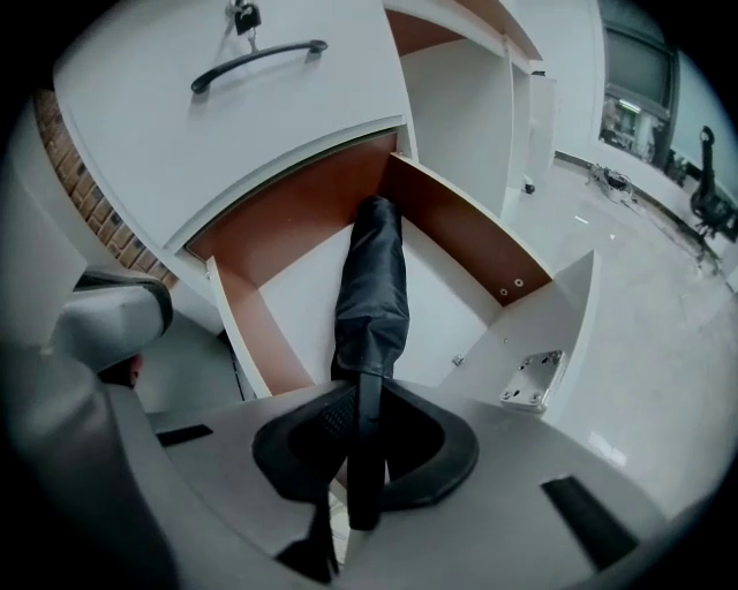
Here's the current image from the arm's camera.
The range from the camera to the open drawer seen at 460,236 is 23.0 centimeters.
From the viewpoint of this photo, the point at 406,151 is 20.9 centimeters away.
The distance separating the open drawer seen at 460,236 and the point at 220,296 is roughly 30.2 centimeters.
